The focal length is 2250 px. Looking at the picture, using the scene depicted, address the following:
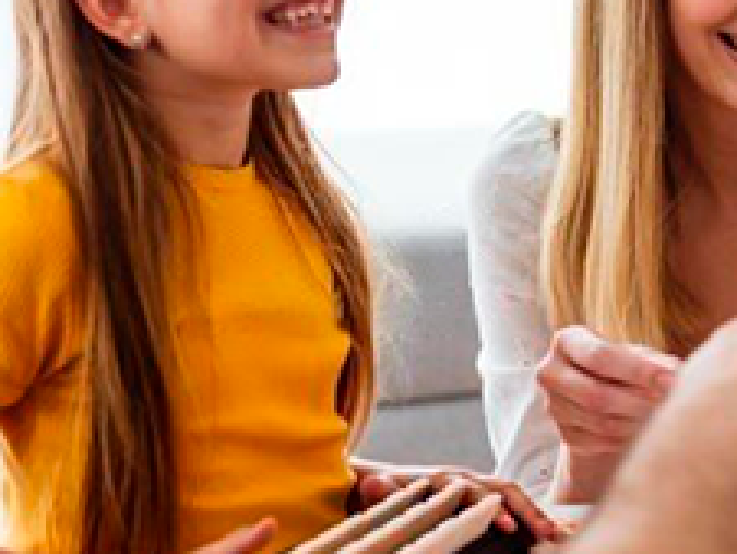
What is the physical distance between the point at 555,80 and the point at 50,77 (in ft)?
7.16

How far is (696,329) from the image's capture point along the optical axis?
2.28 metres

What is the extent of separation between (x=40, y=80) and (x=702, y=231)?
783 mm

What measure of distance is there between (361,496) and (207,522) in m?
0.16

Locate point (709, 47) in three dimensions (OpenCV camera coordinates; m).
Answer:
(0.34, -0.23, 2.24)

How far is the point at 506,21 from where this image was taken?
3.89 meters

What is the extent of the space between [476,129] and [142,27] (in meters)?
2.02

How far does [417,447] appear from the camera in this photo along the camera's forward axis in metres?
3.20

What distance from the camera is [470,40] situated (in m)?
3.85

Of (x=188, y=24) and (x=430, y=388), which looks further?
(x=430, y=388)

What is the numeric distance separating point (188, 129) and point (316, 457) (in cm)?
30

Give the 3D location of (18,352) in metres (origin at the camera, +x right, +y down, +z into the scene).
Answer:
(-0.27, 0.06, 1.73)

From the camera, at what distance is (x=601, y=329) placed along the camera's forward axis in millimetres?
2268

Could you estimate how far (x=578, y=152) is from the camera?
2.34 metres

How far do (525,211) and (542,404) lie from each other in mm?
218

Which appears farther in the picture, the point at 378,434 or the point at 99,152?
the point at 378,434

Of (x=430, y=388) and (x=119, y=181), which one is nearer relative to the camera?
(x=119, y=181)

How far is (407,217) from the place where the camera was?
3366 millimetres

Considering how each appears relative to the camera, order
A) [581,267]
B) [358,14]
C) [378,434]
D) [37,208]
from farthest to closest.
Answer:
[358,14], [378,434], [581,267], [37,208]

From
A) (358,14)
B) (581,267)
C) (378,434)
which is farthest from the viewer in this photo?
(358,14)

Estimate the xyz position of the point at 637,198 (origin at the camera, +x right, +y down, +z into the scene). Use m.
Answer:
(0.27, -0.08, 2.25)

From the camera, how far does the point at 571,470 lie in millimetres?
2020

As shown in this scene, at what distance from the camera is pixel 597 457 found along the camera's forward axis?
6.48 feet
